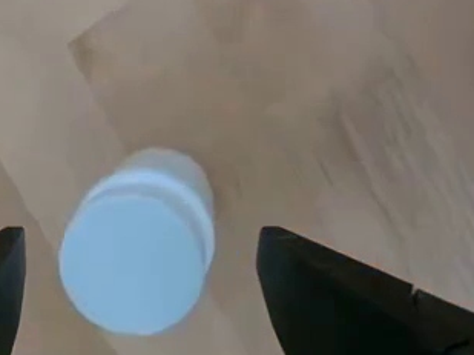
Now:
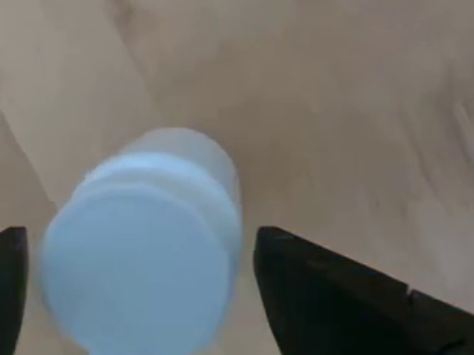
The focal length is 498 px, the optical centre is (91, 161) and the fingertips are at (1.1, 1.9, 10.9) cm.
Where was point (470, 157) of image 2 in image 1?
[358, 158]
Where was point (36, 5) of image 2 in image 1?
[10, 48]
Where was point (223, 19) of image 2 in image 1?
[162, 56]
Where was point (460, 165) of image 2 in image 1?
[351, 165]
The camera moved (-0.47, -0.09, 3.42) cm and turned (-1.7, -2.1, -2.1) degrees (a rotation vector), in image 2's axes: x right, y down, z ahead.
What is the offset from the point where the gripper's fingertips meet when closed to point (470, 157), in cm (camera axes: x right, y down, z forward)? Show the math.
Same point in image 1: (358, 158)
Lens distortion: small
Without the rotation = (358, 158) rotated by (1.7, 2.1, 2.1) degrees = (382, 153)
Parallax in x = 382 - 470 = -88 px
Pixels from centre = 382 - 91 = 291 px
Depth = (focal length * move right - pixels from centre * move ahead) / parallax = (498 * (-0.47) - 291 * 3.42) / (-88) = (-234.06 - 995.22) / (-88) = -1229.28 / (-88) = 14.0 cm
Right of the camera = (x - centre x) * depth / focal length = (470 - 91) * 14.0 / 498 = 10.7 cm
Down from the camera = (y - centre y) * depth / focal length = (157 - 161) * 14.0 / 498 = -0.1 cm
Offset = (right, down, depth) - fingertips = (10.7, -0.1, 14.0) - (1.1, 1.9, 10.9) = (9.6, -2.0, 3.1) cm
If I closed now, would that point be between the fingertips? no
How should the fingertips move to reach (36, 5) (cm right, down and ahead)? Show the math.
Same point in image 1: (10, 48)
Lens distortion: small
Without the rotation = (10, 48) rotated by (1.7, 2.1, 2.1) degrees = (33, 30)
Parallax in y = 30 - 5 = 25 px
Pixels from centre = 30 - 161 = -131 px
Depth = (focal length * move down - pixels from centre * move ahead) / parallax = (498 * (-0.09) - (-131) * 3.42) / 25 = (-44.82 - (-448.02)) / 25 = 403.2 / 25 = 16.1 cm
Right of the camera = (x - centre x) * depth / focal length = (36 - 91) * 16.1 / 498 = -1.8 cm
Down from the camera = (y - centre y) * depth / focal length = (5 - 161) * 16.1 / 498 = -5.0 cm
Offset = (right, down, depth) - fingertips = (-1.8, -5.0, 16.1) - (1.1, 1.9, 10.9) = (-2.9, -6.9, 5.2) cm
If I closed now, would that point be between the fingertips? no
